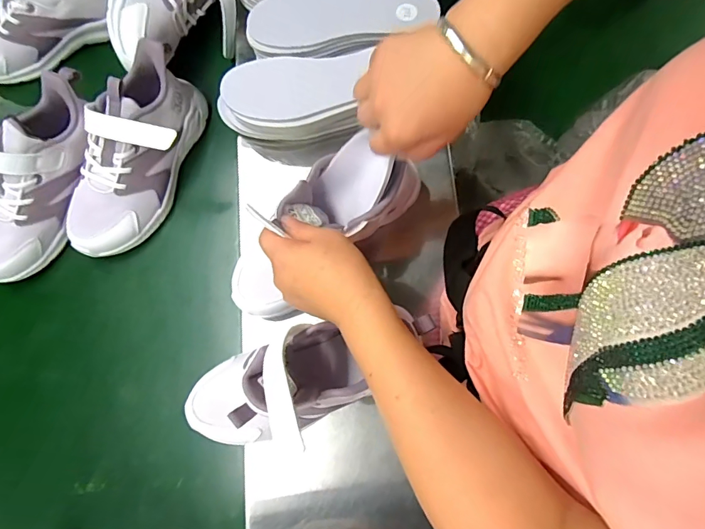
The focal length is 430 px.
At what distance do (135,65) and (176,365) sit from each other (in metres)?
0.318

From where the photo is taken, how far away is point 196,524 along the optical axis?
1.404 feet

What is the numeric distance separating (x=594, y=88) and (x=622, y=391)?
176.6 centimetres

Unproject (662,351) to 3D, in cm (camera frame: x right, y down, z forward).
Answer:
(11.4, 3.2, 15.9)

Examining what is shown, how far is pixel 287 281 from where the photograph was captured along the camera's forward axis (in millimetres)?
318

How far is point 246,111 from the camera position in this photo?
0.436 metres

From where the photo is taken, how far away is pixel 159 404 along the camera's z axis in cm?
44.8

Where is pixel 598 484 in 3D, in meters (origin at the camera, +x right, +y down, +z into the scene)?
(0.096, 0.086, 0.168)

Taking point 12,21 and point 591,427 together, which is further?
point 12,21

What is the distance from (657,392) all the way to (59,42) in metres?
0.672

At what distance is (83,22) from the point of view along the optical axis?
1.694 feet

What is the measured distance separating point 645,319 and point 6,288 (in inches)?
22.51

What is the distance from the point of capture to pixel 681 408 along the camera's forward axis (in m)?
0.145

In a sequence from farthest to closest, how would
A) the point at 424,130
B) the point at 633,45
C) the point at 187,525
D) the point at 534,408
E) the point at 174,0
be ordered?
the point at 633,45 > the point at 174,0 > the point at 187,525 > the point at 424,130 > the point at 534,408

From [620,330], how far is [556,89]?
1693mm

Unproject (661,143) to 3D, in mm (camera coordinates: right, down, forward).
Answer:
(128, -50, 178)

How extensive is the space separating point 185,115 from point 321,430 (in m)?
0.368

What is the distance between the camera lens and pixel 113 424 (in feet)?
1.476

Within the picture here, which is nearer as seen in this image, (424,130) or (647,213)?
(647,213)

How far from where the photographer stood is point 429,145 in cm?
30.0

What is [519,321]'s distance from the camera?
265 millimetres

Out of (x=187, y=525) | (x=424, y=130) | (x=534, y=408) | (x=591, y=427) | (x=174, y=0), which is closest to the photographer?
(x=591, y=427)
